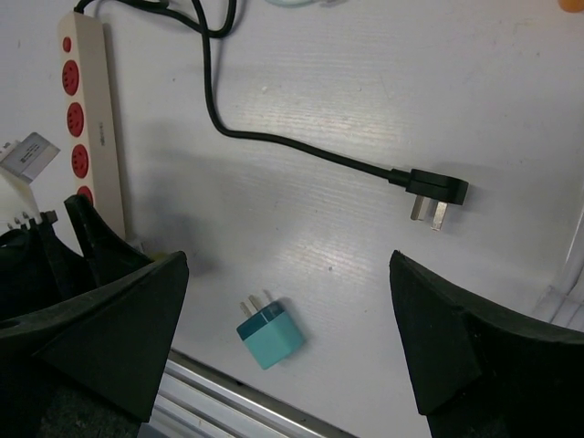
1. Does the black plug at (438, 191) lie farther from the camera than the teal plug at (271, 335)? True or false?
False
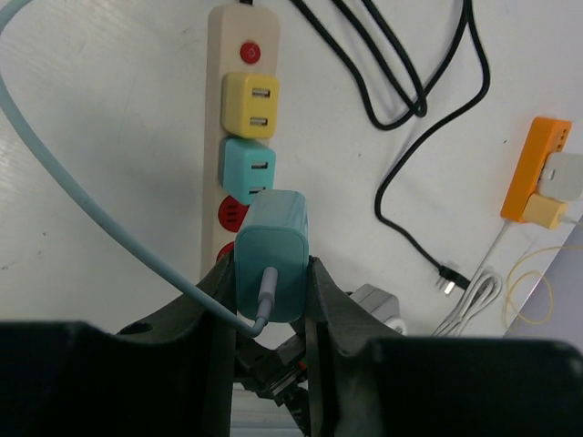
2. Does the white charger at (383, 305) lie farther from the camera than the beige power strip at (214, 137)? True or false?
False
